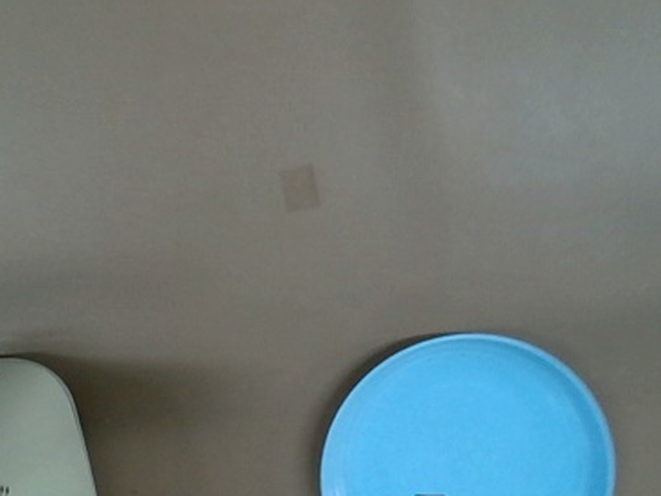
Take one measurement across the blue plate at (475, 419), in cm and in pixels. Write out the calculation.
Actual span: about 19.7 cm
Edges: (322, 486), (612, 442)
Apparent span = sqrt((612 - 322)^2 + (486 - 442)^2) = 293 px
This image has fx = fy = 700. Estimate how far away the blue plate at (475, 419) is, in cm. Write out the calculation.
Depth = focal length * actual span / apparent span = 700 * 19.7 / 293 = 47.1 cm
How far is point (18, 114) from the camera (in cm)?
47.6
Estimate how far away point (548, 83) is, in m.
0.466
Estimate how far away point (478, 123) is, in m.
0.470
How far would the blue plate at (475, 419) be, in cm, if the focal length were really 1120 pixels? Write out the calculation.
Depth = focal length * actual span / apparent span = 1120 * 19.7 / 293 = 75.3 cm
